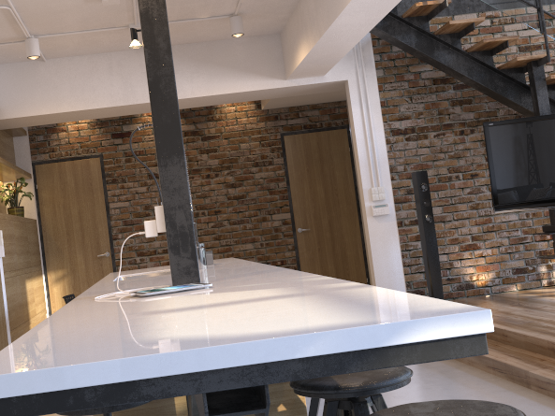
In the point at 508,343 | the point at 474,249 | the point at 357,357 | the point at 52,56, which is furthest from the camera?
the point at 474,249

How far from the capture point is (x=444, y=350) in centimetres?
133

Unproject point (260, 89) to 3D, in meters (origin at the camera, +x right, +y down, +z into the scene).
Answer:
(-0.16, -1.11, 7.73)

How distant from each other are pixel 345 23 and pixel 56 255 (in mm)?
4744

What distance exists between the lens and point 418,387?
17.0ft

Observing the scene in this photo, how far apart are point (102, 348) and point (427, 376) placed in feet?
14.3

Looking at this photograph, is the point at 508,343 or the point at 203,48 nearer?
the point at 508,343

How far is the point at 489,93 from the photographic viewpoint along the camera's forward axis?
7.60 meters

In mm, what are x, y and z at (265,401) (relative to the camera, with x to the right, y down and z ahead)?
(-20, 305, 1319)

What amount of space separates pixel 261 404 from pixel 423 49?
650 cm

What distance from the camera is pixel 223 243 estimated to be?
9377 millimetres

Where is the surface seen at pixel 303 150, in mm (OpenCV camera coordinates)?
(295, -664, 9542)

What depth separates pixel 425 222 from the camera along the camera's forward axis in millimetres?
7482

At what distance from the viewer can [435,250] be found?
7.50 m

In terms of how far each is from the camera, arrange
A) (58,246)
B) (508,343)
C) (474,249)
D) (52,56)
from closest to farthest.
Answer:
(508,343)
(52,56)
(474,249)
(58,246)

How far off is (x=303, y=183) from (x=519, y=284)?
2.67 m

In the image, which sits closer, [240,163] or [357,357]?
[357,357]

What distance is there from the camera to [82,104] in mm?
7481

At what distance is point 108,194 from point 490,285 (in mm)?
4163

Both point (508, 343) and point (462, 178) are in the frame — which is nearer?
point (508, 343)

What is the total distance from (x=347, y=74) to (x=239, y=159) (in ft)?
6.73

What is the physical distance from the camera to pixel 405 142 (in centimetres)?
791

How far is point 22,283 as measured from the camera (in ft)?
24.8
